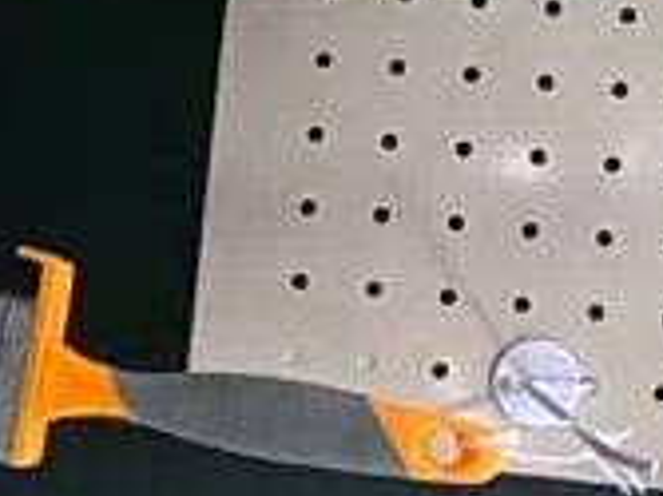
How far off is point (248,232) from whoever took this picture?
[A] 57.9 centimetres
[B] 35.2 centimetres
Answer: B
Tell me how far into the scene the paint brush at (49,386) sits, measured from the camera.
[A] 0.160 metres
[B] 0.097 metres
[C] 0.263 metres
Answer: C
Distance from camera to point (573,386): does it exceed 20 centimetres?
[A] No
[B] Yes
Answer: B
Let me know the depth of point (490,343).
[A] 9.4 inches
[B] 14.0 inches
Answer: B
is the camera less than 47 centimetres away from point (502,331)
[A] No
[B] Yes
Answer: B
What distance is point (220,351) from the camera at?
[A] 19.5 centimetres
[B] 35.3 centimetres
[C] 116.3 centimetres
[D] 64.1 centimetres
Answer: B
